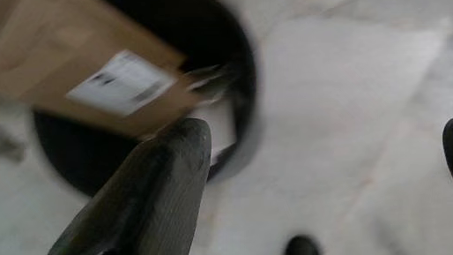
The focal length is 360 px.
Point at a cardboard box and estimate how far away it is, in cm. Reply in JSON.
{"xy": [72, 58], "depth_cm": 38.6}
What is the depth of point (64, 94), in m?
0.430
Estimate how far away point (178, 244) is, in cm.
7.6
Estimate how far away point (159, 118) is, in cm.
55.8
